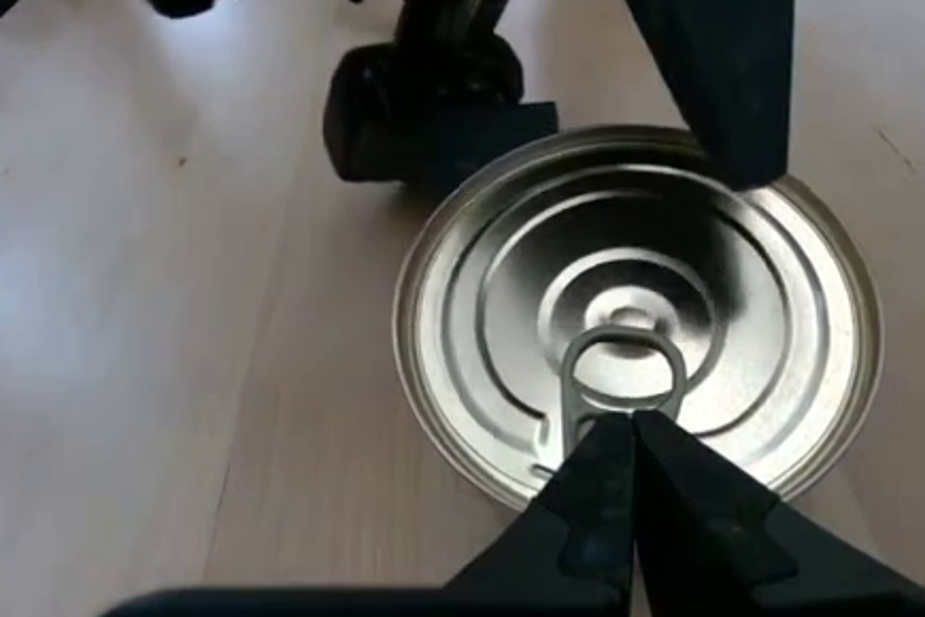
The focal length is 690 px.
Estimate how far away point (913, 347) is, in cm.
16.1
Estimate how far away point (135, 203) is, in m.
0.217
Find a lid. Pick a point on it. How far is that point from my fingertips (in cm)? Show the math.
Where the fingertips would meet: at (624, 450), depth: about 10.9 cm
Lid: at (592, 237), depth: about 13.2 cm
Ahead = object depth - fingertip depth = 13.2 - 10.9 = 2.3 cm
Right of the fingertips: about -0.4 cm
Down from the fingertips: about -3.7 cm
Total distance = sqrt(ahead^2 + right^2 + down^2) = sqrt(2.3^2 + (-0.4)^2 + (-3.7)^2) = 4.4 cm
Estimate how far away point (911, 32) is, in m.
0.255
